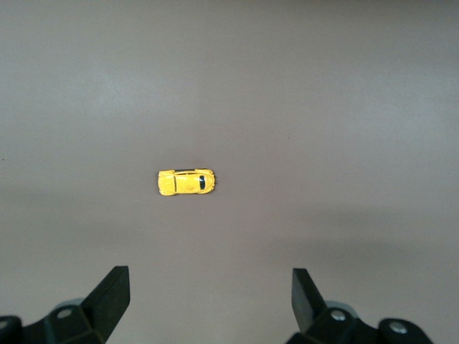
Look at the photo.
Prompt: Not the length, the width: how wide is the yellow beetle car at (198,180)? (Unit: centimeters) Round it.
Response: I'd say 4 cm.

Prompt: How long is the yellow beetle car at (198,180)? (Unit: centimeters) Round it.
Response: I make the yellow beetle car at (198,180) about 11 cm.

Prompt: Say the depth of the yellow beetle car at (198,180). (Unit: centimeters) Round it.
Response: The depth is 50 cm.

